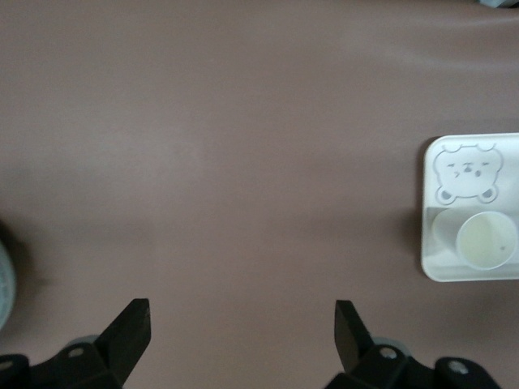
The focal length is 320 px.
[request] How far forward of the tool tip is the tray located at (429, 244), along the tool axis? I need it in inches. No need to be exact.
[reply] around 12 inches
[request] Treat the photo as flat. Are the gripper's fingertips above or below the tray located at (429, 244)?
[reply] below
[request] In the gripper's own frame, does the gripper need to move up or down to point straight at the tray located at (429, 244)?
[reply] down
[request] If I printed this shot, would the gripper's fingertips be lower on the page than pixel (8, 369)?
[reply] no
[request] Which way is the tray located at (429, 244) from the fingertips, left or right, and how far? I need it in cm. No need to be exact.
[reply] right by 26 centimetres
